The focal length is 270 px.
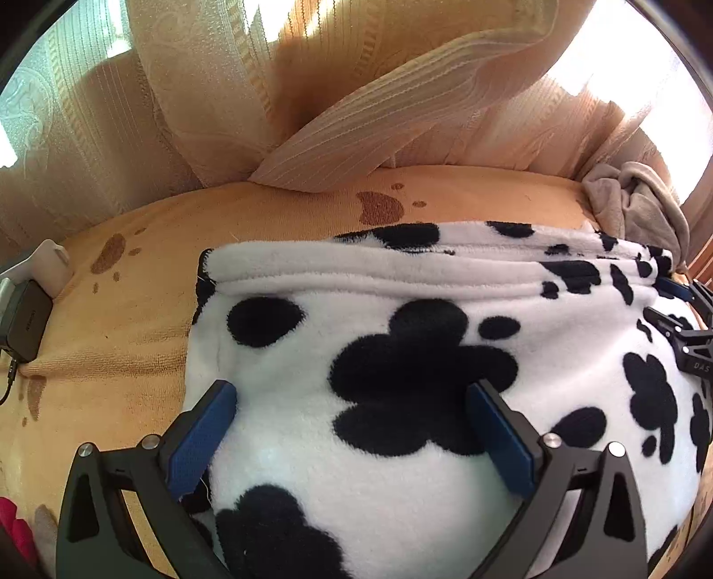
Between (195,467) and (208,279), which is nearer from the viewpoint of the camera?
(195,467)

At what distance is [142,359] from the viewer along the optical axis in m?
0.120

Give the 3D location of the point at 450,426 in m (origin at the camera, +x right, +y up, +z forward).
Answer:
(0.038, -0.046, 0.091)

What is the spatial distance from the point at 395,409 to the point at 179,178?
248mm

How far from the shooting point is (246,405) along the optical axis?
94 millimetres

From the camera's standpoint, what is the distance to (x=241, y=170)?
194 mm

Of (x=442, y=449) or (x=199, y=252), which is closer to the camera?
(x=442, y=449)

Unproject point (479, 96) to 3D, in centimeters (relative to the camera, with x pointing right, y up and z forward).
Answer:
(6.0, 9.6, 8.9)

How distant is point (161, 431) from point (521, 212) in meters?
0.319

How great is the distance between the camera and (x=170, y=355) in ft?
0.407

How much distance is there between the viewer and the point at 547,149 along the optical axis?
0.718 ft

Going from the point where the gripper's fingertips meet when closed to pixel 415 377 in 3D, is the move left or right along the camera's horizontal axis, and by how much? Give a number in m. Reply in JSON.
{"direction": "right", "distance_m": 0.025}

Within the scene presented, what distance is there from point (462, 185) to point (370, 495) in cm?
24.6

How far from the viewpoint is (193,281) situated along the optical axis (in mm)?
153

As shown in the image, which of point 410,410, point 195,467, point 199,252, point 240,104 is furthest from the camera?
point 199,252

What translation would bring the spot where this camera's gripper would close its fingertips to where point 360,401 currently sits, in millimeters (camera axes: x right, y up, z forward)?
(4, 0, -37)

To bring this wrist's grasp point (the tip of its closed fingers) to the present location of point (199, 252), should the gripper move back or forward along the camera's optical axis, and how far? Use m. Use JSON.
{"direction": "forward", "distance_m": 0.035}

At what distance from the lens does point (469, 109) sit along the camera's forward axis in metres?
0.098

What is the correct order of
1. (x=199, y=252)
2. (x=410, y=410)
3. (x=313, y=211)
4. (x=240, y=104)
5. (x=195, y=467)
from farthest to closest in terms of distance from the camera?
(x=313, y=211)
(x=199, y=252)
(x=240, y=104)
(x=410, y=410)
(x=195, y=467)

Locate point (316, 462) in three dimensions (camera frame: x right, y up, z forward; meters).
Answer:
(-0.012, -0.054, 0.081)

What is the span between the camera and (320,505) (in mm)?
73

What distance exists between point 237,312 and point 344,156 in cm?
11.4

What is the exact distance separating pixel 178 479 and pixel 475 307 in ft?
0.432

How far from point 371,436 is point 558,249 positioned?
7.15 inches

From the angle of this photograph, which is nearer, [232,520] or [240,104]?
[232,520]

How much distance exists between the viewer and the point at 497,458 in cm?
7.2

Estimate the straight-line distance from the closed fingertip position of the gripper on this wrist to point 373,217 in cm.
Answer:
11.5
